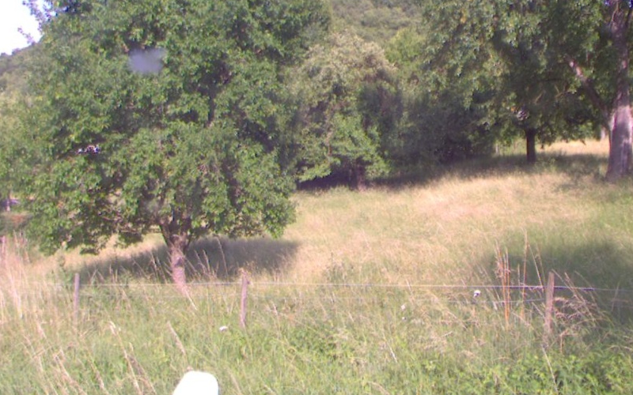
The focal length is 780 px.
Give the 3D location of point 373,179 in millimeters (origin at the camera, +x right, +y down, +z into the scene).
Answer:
(3213, -956, 43038)

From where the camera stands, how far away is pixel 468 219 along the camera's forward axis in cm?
2040

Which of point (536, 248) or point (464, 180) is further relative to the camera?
point (464, 180)

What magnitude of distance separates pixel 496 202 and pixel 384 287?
1188 centimetres

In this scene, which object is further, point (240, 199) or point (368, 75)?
point (368, 75)

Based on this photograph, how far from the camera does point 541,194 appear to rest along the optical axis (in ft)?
78.2

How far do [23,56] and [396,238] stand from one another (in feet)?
38.0

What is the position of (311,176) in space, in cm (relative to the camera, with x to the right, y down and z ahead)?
(-22, -96, 3673)

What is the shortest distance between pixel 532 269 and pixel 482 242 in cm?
480

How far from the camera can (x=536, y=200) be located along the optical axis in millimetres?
23304

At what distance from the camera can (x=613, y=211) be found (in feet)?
68.0

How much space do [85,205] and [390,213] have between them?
14238mm

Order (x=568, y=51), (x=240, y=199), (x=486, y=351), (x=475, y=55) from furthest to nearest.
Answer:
(x=568, y=51) → (x=475, y=55) → (x=240, y=199) → (x=486, y=351)

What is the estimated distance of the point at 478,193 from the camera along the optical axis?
1134 inches

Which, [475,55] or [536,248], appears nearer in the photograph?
[536,248]

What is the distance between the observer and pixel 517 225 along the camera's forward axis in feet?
59.8

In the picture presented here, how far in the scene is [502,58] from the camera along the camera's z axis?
2914 centimetres

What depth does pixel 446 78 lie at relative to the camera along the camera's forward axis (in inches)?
1003

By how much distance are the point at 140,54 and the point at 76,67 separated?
212 centimetres

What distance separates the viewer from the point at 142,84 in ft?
43.1

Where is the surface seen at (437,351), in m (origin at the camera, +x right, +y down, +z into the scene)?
(1.20, 1.48, 7.63)

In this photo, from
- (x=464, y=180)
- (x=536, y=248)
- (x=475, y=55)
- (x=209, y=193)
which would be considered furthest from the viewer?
(x=464, y=180)

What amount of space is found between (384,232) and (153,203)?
12.3 m
